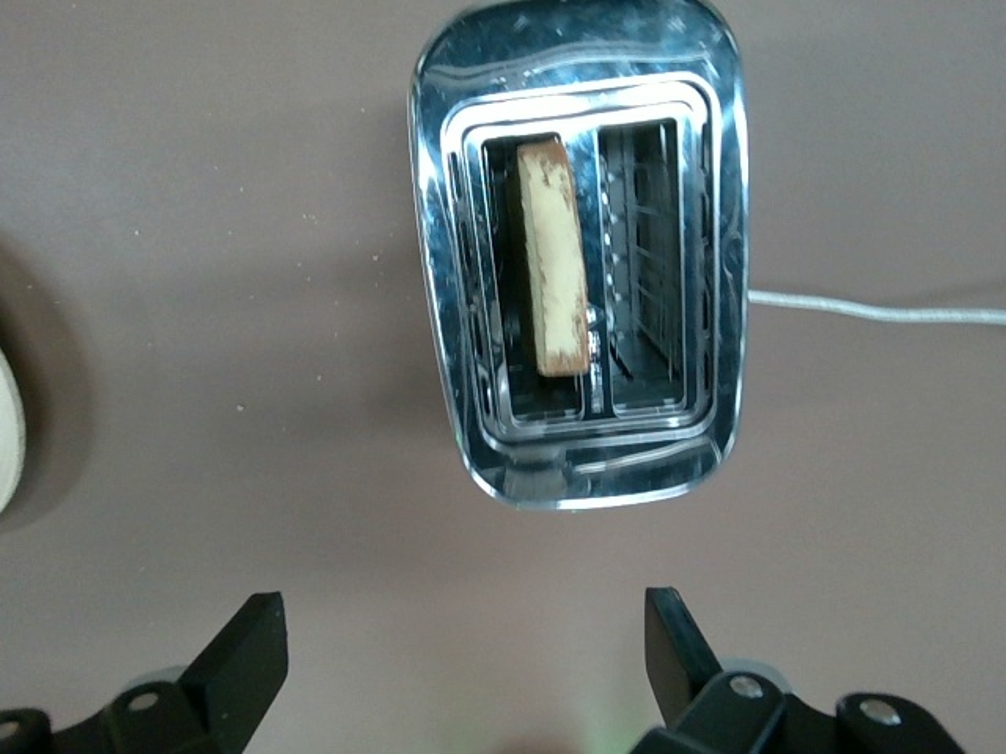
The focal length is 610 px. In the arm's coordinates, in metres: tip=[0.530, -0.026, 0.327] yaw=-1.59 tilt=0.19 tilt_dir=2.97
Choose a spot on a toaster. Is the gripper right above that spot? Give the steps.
Toaster: at (456, 395)
Going straight down, the gripper lands at: (491, 403)
Gap right in the image ≈ -0.017 m
Gap up in the image ≈ 0.005 m
Image right, in the arm's axes = (cos(yaw), sin(yaw)) = (cos(-1.59), sin(-1.59)) = (-0.019, -1.000)
Image up, in the arm's axes = (-sin(yaw), cos(yaw)) = (1.000, -0.019)
Move = gap right × image right + gap up × image up = -0.017 × (-0.019, -1.000) + 0.005 × (1.000, -0.019) = (0.005, 0.017) m
New position = tip + move = (0.530, -0.026) + (0.005, 0.017) = (0.535, -0.009) m
Length of the move = √(0.005² + 0.017²) = 0.018 m
Lined up (within 0.02 m)? 0.018 < 0.02, so yes
